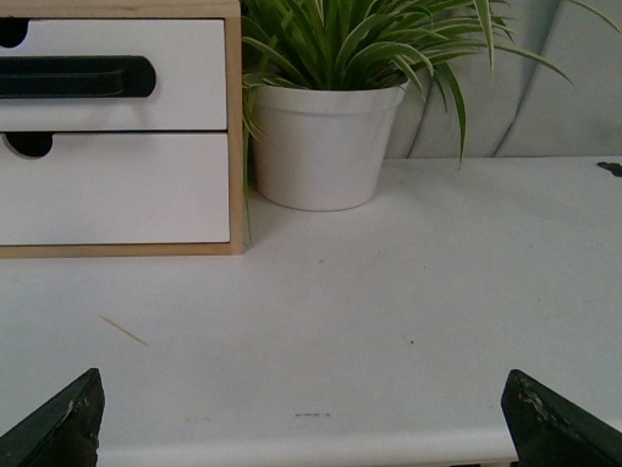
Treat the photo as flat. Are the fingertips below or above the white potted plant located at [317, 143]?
The fingertips appear below the white potted plant located at [317, 143] in the photo.

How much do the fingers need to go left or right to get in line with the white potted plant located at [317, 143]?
For the white potted plant located at [317, 143]: 5.6 centimetres right.

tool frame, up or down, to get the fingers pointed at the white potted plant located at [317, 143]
To aim directly at the white potted plant located at [317, 143], the end effector must shift, in its own frame, down.

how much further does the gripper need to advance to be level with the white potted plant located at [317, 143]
42.4 centimetres from the fingertips.

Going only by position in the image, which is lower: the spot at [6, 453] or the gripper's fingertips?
In the image, the spot at [6, 453] appears lower than the gripper's fingertips.

